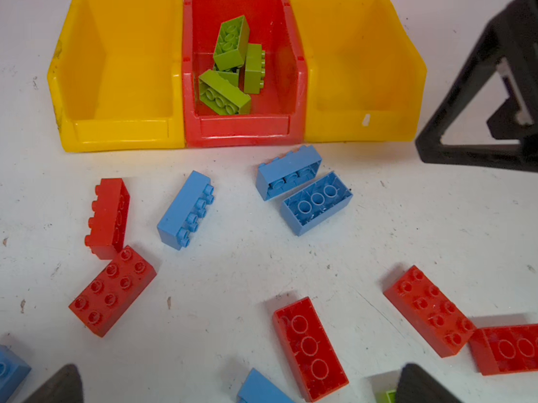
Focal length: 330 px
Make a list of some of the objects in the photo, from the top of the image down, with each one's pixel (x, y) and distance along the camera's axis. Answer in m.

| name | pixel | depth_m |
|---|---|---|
| green toy brick | [230, 50] | 0.372 |
| green toy brick | [254, 68] | 0.379 |
| green toy brick | [224, 98] | 0.364 |
| blue toy brick | [275, 178] | 0.310 |
| blue toy brick | [308, 207] | 0.310 |
| blue toy brick | [182, 218] | 0.286 |
| red toy brick | [105, 239] | 0.274 |
| red toy brick | [100, 305] | 0.260 |
| red toy brick | [437, 319] | 0.266 |
| red toy brick | [318, 372] | 0.245 |

